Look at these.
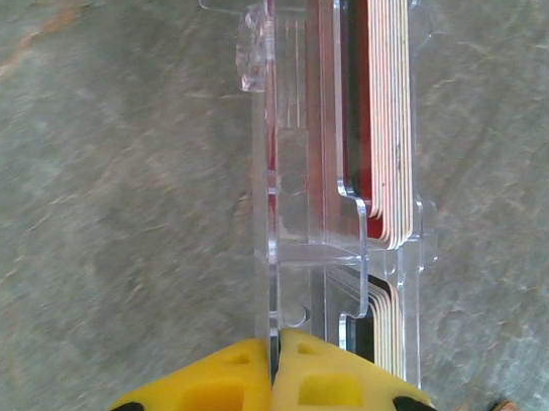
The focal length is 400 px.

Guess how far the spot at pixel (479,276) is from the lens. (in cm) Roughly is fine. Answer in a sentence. The spot at pixel (479,276) has a depth from the camera of 22 cm.
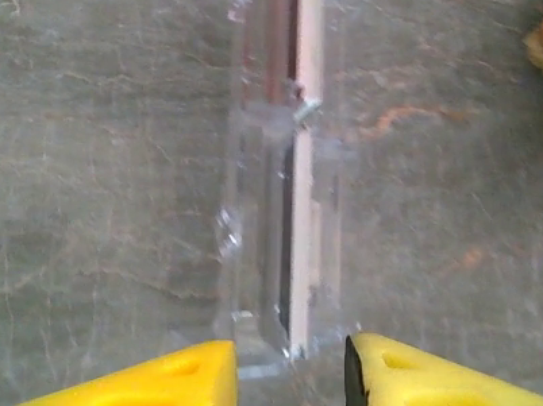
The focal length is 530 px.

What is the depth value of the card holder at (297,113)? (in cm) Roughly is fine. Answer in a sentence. From the lens, the card holder at (297,113) is about 21 cm away.
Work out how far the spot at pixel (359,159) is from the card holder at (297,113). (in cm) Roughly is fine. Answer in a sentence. The card holder at (297,113) lies at a distance from the spot at pixel (359,159) of about 13 cm.
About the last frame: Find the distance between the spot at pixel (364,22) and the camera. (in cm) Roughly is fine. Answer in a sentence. The depth of the spot at pixel (364,22) is 34 cm.
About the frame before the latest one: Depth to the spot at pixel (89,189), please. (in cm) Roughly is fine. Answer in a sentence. The estimated depth of the spot at pixel (89,189) from the camera is 16 cm.
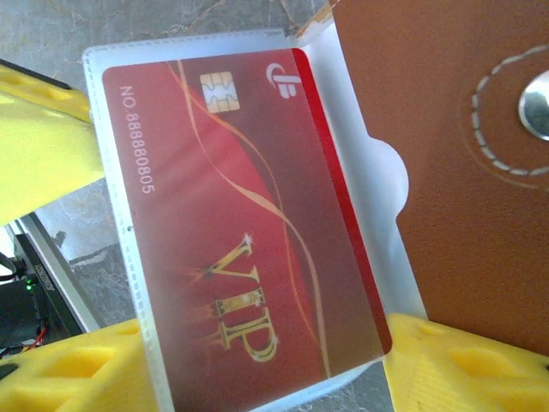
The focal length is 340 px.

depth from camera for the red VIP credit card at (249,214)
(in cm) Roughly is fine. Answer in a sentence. The red VIP credit card at (249,214) appears at a camera distance of 8 cm.
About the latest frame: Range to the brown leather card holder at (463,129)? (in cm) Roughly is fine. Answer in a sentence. By my estimate, the brown leather card holder at (463,129) is 8 cm from the camera.
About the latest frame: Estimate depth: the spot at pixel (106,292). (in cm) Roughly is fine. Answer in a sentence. In camera coordinates, the spot at pixel (106,292) has a depth of 25 cm.
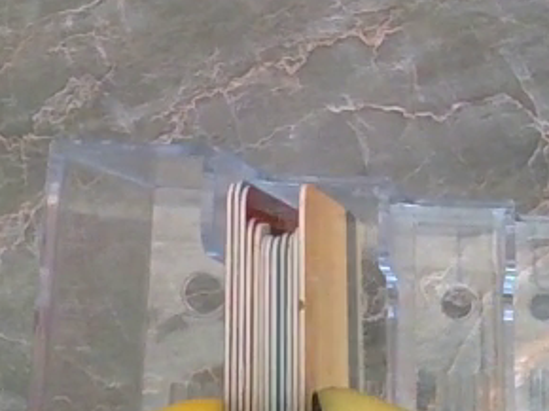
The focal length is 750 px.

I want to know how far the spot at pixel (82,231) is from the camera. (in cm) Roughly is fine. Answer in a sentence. The spot at pixel (82,231) lies at roughly 20 cm from the camera.
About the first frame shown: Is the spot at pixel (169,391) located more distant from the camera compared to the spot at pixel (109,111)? no
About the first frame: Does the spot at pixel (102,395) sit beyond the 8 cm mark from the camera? yes
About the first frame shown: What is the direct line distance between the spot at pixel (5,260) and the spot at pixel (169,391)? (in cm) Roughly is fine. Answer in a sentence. The estimated distance from the spot at pixel (169,391) to the spot at pixel (5,260) is 12 cm.
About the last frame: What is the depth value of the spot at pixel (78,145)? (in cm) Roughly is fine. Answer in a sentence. The spot at pixel (78,145) lies at roughly 20 cm from the camera.
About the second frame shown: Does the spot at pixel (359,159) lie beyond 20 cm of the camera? yes
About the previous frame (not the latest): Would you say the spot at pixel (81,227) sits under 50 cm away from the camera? yes
